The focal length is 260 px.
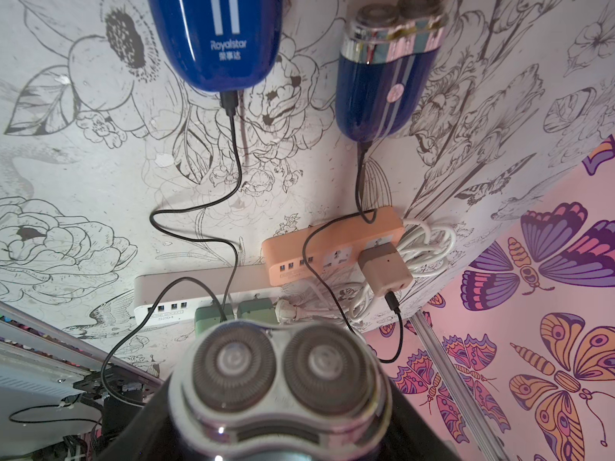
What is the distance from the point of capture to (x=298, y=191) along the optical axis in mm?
239

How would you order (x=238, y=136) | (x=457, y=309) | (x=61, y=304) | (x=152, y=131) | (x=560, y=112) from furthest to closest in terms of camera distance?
1. (x=457, y=309)
2. (x=560, y=112)
3. (x=61, y=304)
4. (x=238, y=136)
5. (x=152, y=131)

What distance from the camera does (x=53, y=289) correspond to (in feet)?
0.711

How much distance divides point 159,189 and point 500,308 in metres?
0.719

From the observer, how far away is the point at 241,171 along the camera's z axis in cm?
18.0

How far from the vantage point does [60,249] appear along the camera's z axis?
0.188 m

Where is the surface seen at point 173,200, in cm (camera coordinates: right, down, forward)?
(-10.7, -2.2, 19.4)

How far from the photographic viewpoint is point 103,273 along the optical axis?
0.742 ft

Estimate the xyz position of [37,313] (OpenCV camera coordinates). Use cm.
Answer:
(-27.3, 7.9, 23.3)

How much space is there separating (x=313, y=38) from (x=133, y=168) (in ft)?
0.450

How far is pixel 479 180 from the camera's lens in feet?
1.132

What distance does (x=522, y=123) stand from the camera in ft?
0.936

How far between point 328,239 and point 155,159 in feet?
0.585

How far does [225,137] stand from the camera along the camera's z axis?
0.172 meters

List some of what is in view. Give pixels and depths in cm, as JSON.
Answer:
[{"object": "orange strip", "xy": [330, 247], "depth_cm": 27.8}]

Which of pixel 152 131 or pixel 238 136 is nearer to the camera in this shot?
pixel 152 131

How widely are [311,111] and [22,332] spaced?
363mm

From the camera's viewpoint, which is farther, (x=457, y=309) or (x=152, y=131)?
(x=457, y=309)
